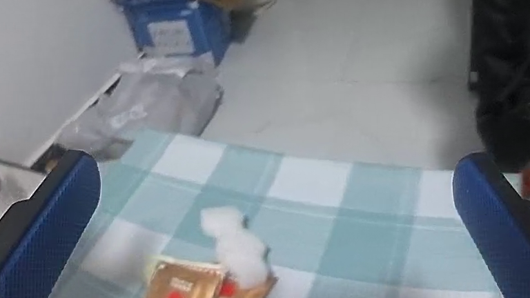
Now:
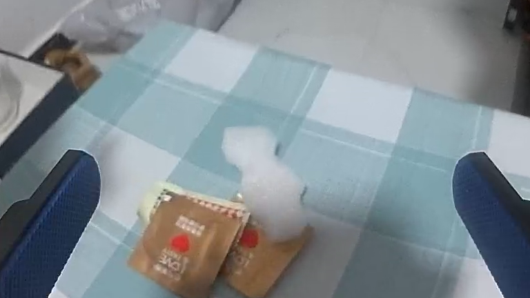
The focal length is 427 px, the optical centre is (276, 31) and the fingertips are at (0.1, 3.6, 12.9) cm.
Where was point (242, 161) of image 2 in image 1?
[216, 233]
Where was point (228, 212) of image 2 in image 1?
[209, 272]
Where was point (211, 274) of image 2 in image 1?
out of view
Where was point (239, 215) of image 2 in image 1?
[218, 273]
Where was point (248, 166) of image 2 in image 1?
[220, 236]
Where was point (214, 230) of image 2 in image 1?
[200, 285]
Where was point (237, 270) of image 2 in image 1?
out of view
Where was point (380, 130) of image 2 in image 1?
[326, 199]
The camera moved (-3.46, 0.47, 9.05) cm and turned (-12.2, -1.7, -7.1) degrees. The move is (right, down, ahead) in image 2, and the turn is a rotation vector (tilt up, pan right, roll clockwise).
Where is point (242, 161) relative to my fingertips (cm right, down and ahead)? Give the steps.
In image 1: (216, 233)
Lens distortion: too large to triangulate
Depth by eye: about 27.8 cm
Right of the camera: about -2.3 cm
Down from the camera: about 8.7 cm
From the fingertips = (right, down, depth) - fingertips = (-2.3, 8.7, 27.8) - (0.1, 3.6, 12.9) = (-2.4, 5.1, 14.9) cm
Between the fingers? no
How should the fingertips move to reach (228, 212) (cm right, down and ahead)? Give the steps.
In image 1: (209, 272)
Lens distortion: too large to triangulate
Depth by eye: about 26.6 cm
Right of the camera: about -3.2 cm
Down from the camera: about 12.1 cm
From the fingertips = (right, down, depth) - fingertips = (-3.2, 12.1, 26.6) - (0.1, 3.6, 12.9) = (-3.3, 8.5, 13.7) cm
Between the fingers? no
